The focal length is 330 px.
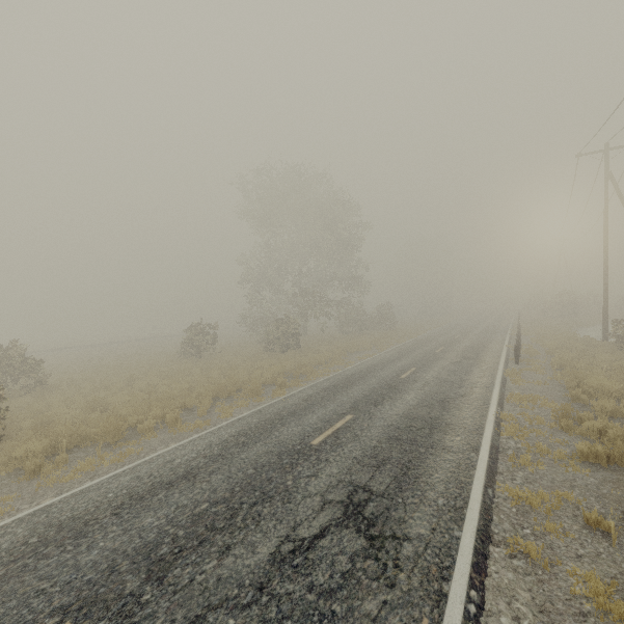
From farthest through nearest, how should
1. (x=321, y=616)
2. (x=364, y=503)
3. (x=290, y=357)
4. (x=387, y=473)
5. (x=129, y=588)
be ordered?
(x=290, y=357) > (x=387, y=473) > (x=364, y=503) > (x=129, y=588) > (x=321, y=616)

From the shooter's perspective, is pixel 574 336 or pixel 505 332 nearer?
pixel 574 336

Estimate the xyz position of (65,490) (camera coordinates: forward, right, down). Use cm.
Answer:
(734, -536, 389)

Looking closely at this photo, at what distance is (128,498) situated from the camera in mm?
6368

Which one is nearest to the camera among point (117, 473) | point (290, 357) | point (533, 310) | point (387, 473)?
point (387, 473)

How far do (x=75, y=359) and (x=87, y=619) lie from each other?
31.8 meters

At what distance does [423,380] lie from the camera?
13763 millimetres

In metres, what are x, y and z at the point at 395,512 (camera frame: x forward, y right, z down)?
(5.43, 1.35, 3.24)

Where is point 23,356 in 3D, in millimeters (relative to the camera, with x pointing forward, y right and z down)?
(17430, -15035, 2324)

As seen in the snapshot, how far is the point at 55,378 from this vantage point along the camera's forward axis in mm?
21849

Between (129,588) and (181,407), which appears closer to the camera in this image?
(129,588)

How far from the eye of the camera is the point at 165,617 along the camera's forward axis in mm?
3788

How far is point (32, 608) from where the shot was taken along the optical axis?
158 inches

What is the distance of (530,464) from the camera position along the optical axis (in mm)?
6971

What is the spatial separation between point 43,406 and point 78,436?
20.4 ft

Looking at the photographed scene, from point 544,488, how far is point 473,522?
2072mm

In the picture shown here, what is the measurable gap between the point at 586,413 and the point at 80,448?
1412 cm

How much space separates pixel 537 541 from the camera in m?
4.89

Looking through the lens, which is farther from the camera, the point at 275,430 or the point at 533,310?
the point at 533,310

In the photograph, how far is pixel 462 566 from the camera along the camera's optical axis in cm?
434

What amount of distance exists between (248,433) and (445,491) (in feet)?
17.5
